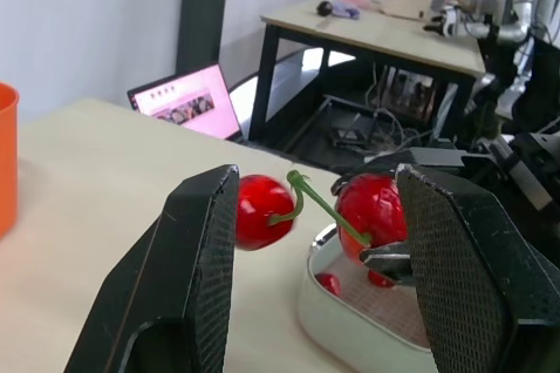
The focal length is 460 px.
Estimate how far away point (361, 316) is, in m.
0.360
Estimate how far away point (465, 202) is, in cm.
7.4
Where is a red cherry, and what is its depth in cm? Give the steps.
Pixel: (260, 234)
Edge pixels: (263, 246), (268, 177)
Apparent size = √((268 - 263)² + (246 - 177)²) = 69 px
Actual size ≈ 2.1 cm
Distance = focal length × actual size / apparent size = 460 × 2.1 / 69 = 14.0 cm
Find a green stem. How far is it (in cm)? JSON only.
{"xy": [296, 180], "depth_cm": 13.5}
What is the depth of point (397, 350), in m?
0.348
